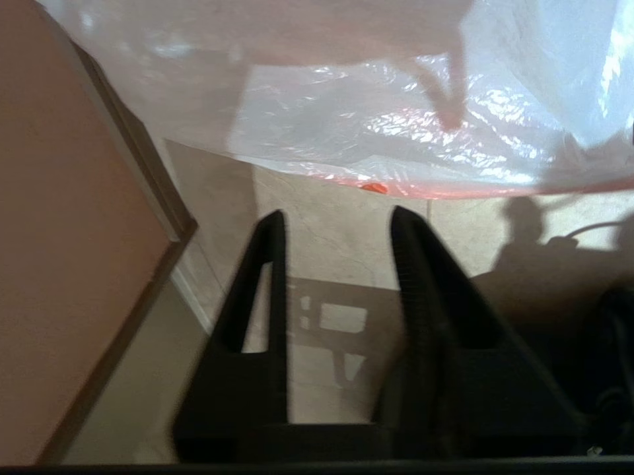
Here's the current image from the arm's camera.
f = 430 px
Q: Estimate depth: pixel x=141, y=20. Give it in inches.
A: 9.6 inches.
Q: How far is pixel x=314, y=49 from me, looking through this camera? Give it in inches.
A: 10.4 inches.
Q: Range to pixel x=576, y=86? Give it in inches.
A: 11.1 inches.
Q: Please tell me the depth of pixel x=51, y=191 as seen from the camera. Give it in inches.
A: 14.3 inches.
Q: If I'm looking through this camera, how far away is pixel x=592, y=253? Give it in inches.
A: 19.1 inches.
